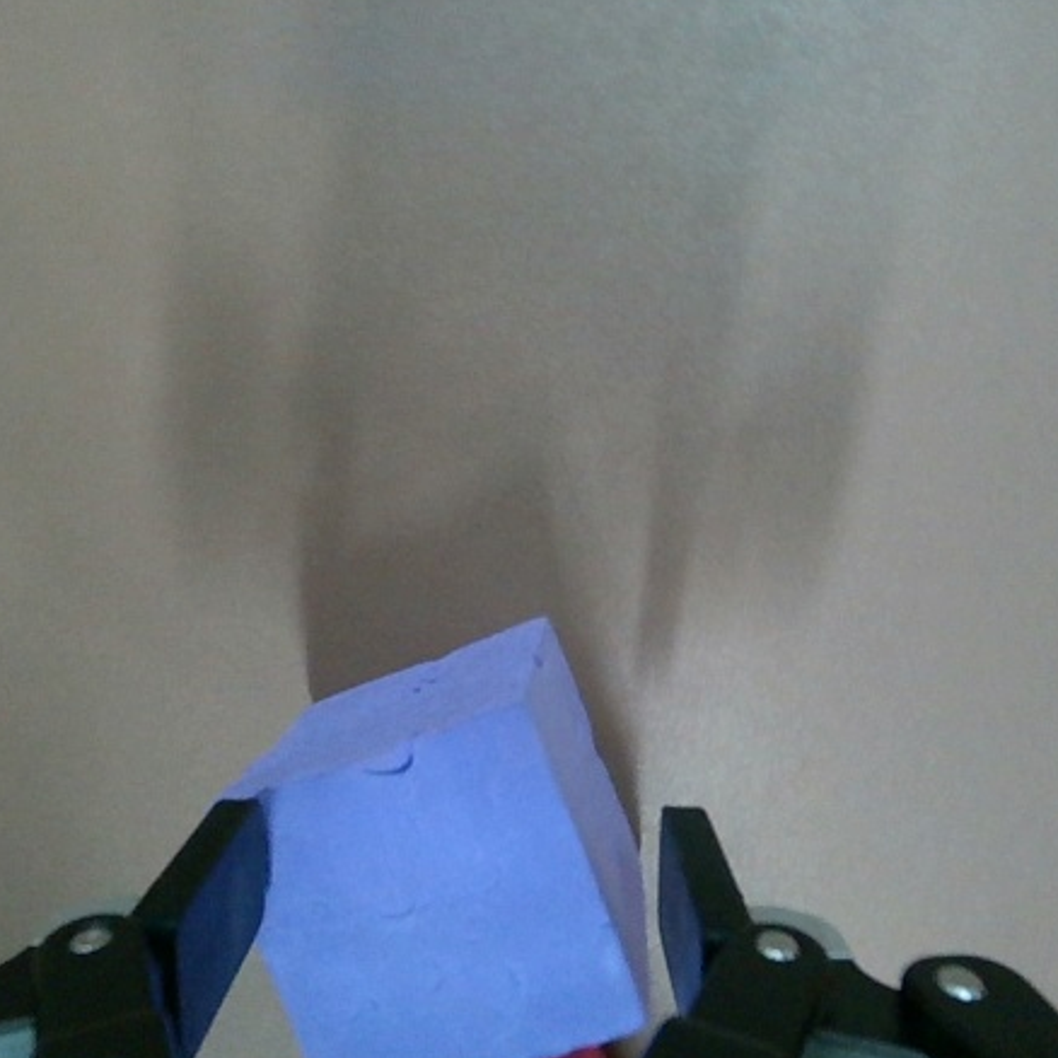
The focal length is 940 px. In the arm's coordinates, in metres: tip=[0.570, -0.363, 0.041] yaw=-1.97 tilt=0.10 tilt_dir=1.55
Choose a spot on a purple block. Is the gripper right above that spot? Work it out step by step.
Purple block: pixel (455, 926)
Going straight down, the gripper lands at: (461, 873)
Offset right in the picture ~ 0.001 m
Offset up in the picture ~ -0.002 m
Picture right, in the arm's axes = (cos(yaw), sin(yaw)) = (cos(-1.97), sin(-1.97)) = (-0.389, -0.921)
Picture up, in the arm's axes = (-sin(yaw), cos(yaw)) = (0.921, -0.389)
Move = offset right * picture right + offset up * picture up = 0.001 * (-0.389, -0.921) + (-0.002) * (0.921, -0.389) = (-0.002, 0.000) m
Target = tip + move = (0.570, -0.363) + (-0.002, 0.000) = (0.568, -0.363) m
Distance to move = sqrt((-0.002)**2 + 0.000**2) = 0.002 m
Lined up (within 0.02 m)? 0.002 < 0.02, so yes
